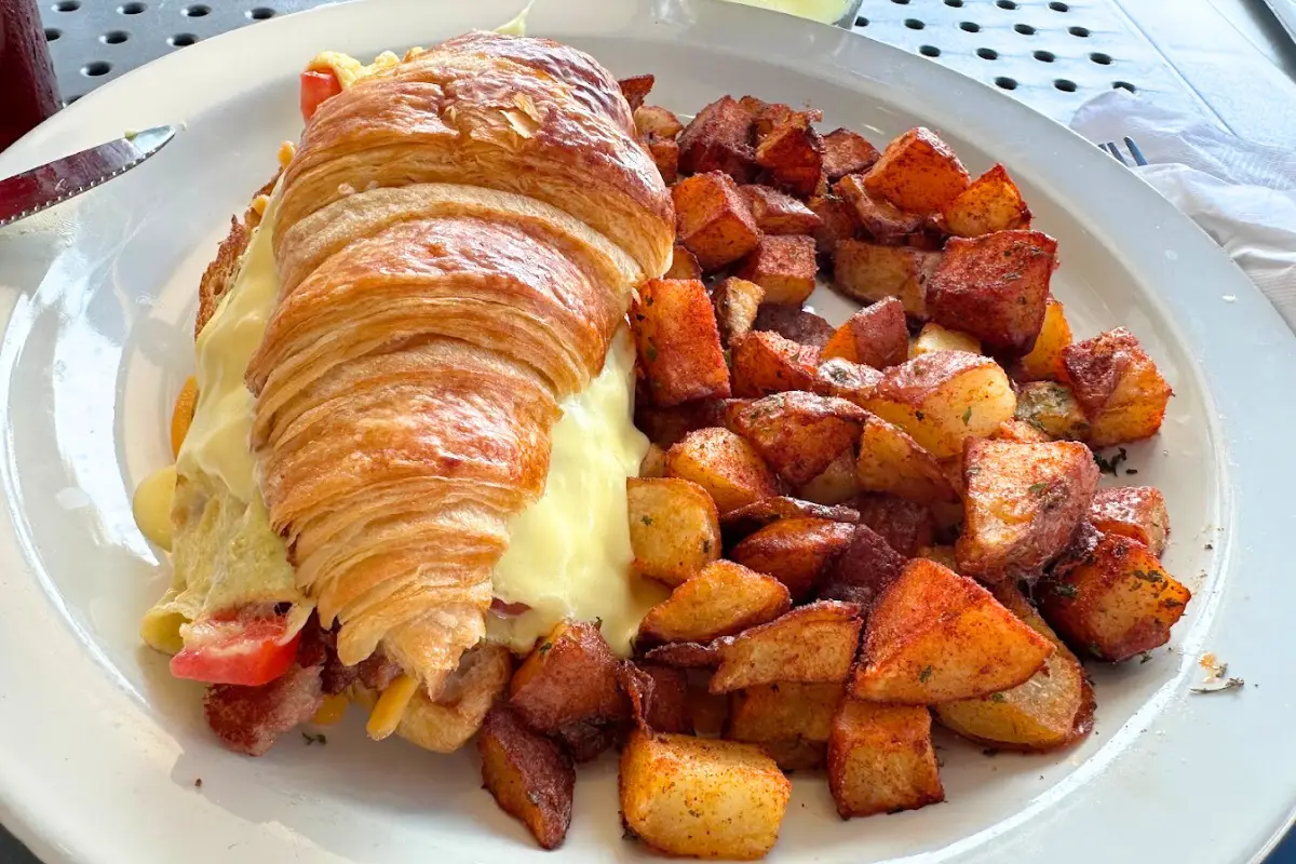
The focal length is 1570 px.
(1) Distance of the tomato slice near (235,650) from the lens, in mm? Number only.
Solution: 293
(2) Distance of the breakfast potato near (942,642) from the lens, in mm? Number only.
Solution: 303
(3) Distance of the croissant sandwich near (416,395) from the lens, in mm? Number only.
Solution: 301
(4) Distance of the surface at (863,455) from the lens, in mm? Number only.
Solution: 347
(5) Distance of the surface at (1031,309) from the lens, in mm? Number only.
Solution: 381
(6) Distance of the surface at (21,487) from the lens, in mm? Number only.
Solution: 326
